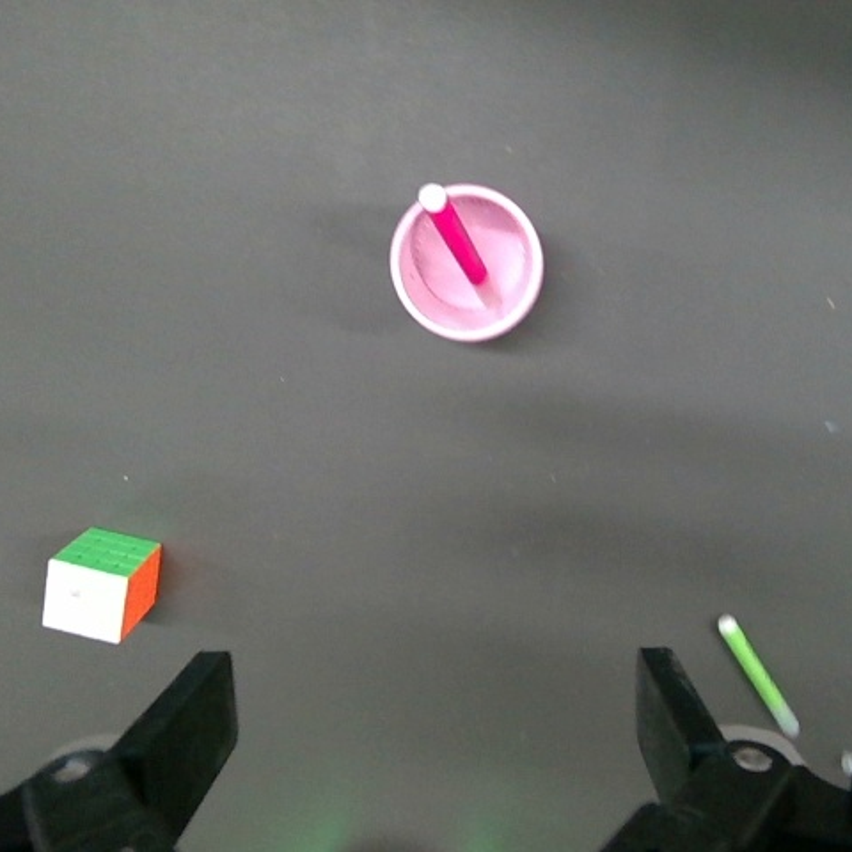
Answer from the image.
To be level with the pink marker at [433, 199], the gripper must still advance 23 centimeters.
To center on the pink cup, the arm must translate right.
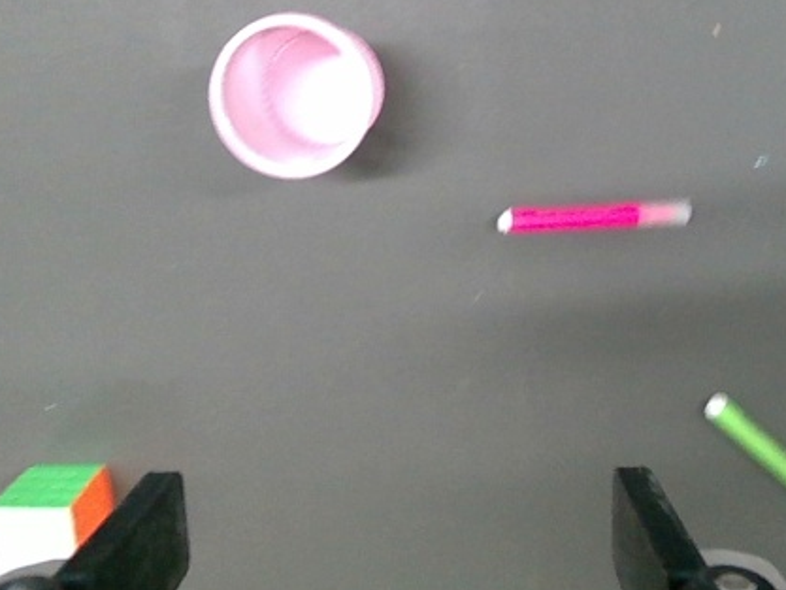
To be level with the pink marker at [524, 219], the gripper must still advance 36 centimeters.
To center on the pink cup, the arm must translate left.
